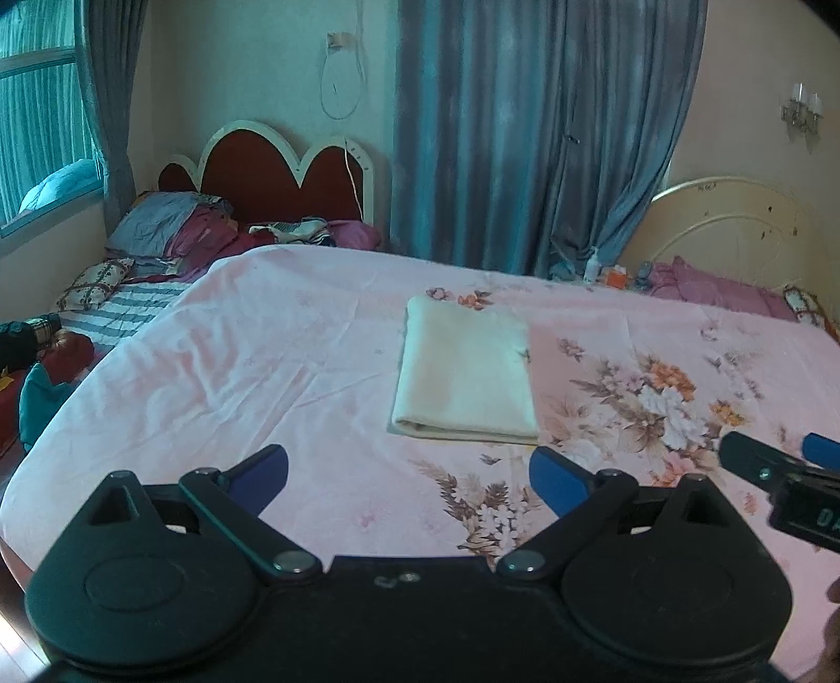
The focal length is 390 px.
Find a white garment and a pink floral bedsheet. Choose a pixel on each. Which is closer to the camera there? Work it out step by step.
White garment: pixel (462, 385), depth ≈ 52.2 cm
Pink floral bedsheet: pixel (284, 344), depth ≈ 60.7 cm
Compare the depths: 52.2 < 60.7
Answer: white garment
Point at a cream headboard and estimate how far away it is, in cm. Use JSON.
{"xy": [704, 214], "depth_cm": 147.4}
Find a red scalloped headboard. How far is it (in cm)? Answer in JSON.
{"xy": [249, 164], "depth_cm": 178.2}
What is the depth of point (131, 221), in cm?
159.2
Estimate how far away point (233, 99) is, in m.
1.620
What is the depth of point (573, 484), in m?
0.108
